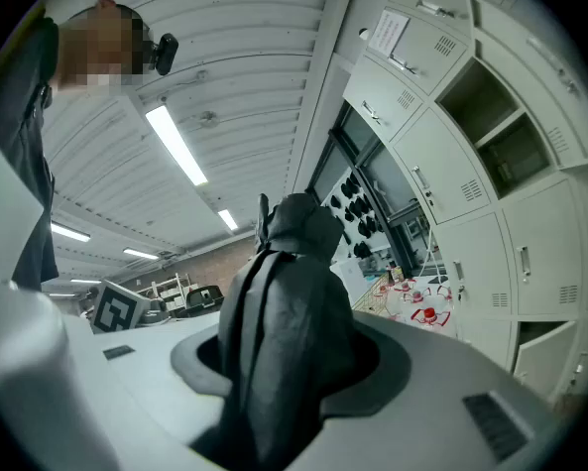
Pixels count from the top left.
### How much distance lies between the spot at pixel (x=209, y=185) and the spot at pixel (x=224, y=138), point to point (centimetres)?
103cm

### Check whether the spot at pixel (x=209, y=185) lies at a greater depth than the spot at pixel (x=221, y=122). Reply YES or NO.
YES

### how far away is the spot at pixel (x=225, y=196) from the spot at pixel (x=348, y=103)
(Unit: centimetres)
273cm

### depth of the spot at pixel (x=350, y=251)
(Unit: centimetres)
257cm

